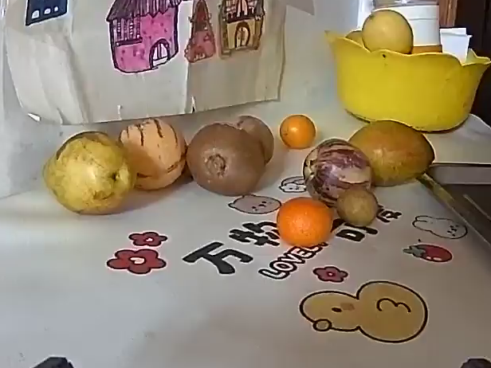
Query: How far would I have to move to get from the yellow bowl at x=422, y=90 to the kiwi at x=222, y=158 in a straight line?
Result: 326 mm
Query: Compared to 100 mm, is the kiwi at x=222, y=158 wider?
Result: nope
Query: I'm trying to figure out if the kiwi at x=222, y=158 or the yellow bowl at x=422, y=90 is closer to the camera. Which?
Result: the kiwi
